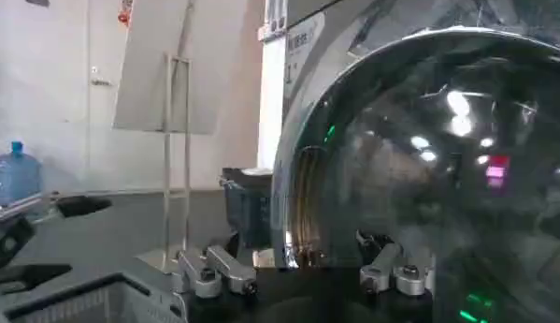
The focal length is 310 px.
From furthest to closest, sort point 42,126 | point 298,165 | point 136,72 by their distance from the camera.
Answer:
point 42,126, point 136,72, point 298,165

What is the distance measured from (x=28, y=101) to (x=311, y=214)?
306.5 cm

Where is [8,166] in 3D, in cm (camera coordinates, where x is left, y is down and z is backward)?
(195.8, 3.4, -220.7)

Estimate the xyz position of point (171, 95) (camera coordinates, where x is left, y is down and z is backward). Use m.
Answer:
(0.533, -0.321, -1.507)

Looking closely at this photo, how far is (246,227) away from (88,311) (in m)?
0.988

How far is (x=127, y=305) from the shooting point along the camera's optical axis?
2.857 feet

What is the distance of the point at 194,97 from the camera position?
1619 millimetres

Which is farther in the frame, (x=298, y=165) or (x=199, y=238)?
(x=199, y=238)

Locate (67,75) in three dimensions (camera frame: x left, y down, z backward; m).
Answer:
(1.874, -0.759, -2.700)

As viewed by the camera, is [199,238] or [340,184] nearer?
[340,184]

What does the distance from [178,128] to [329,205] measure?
4.147 ft

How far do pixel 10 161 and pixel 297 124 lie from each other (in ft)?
8.734

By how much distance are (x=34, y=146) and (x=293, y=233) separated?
3014 mm

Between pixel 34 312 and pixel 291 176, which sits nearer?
pixel 291 176

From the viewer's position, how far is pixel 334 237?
51.3 cm

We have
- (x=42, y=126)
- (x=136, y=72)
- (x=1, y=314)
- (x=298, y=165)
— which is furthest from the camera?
(x=42, y=126)

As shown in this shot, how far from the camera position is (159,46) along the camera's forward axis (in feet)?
4.542

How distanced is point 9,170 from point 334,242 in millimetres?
2648

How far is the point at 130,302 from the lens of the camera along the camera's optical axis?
2.848 feet

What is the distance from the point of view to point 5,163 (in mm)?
2211

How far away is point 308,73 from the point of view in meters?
0.472

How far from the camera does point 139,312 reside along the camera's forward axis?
0.839 m

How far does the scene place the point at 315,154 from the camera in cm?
47.8
